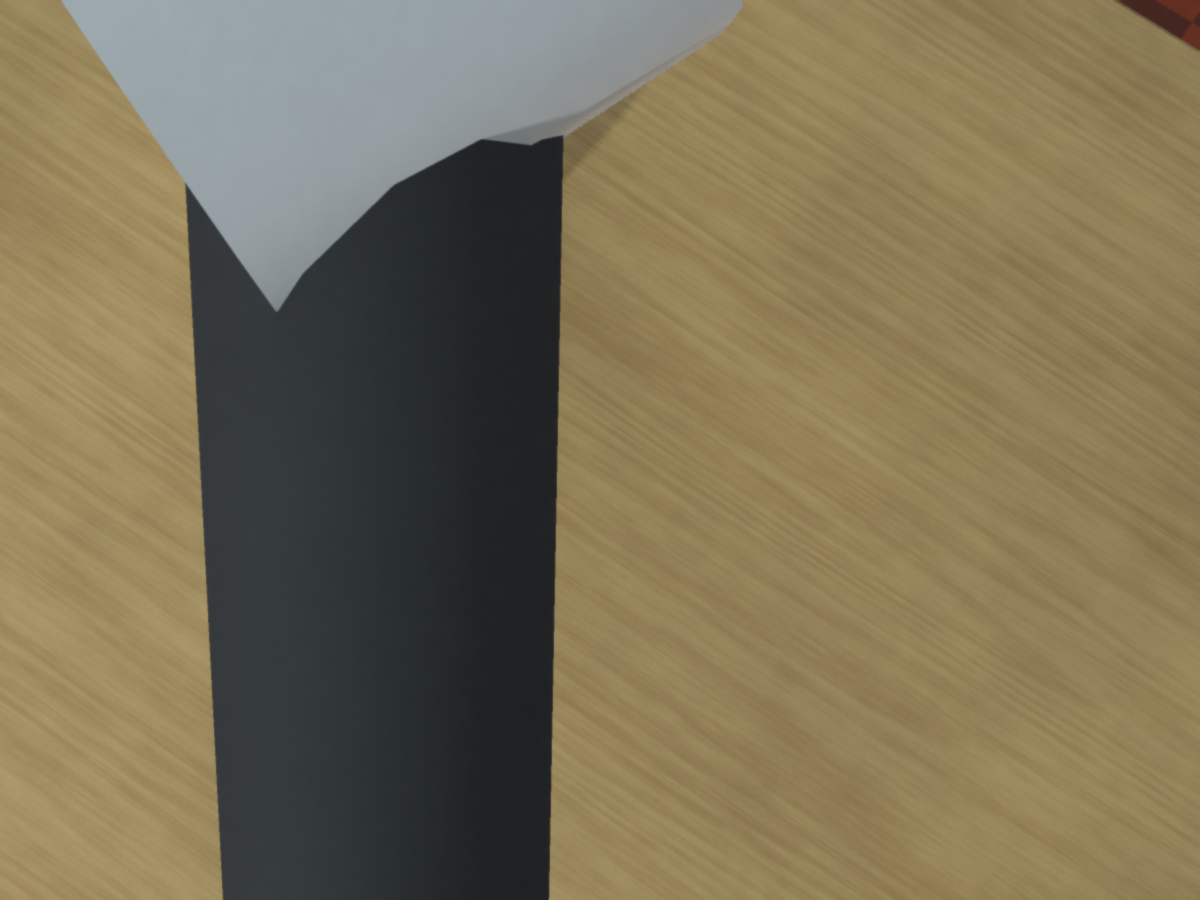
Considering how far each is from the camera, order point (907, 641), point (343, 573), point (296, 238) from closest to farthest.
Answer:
point (296, 238), point (343, 573), point (907, 641)

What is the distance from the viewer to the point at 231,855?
27.2 centimetres

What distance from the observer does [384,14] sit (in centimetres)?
21.0

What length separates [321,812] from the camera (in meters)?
0.256

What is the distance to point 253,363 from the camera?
0.780 feet

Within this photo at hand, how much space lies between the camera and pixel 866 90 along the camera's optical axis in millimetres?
541

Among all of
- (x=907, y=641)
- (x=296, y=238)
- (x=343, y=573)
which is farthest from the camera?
(x=907, y=641)

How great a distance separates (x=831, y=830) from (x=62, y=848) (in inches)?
8.90

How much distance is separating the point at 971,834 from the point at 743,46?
25.4 cm

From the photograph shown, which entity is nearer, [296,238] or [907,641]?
[296,238]

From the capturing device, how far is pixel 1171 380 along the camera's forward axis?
0.524 m

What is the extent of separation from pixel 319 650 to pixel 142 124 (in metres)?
0.338

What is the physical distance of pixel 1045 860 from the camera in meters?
0.499

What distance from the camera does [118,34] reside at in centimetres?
20.3

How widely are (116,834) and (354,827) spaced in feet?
0.893

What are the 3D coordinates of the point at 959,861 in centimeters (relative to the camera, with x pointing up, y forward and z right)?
(-12.1, 49.9, 10.5)

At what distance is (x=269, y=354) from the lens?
23.6 centimetres

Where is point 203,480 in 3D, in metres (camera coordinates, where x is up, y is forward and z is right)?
(-0.005, 0.254, -0.059)

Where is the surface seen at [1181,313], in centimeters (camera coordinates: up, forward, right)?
(4.2, 52.8, 18.0)

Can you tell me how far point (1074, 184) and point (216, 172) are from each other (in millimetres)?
383

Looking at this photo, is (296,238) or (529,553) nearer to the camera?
(296,238)

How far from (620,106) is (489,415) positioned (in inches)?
12.44
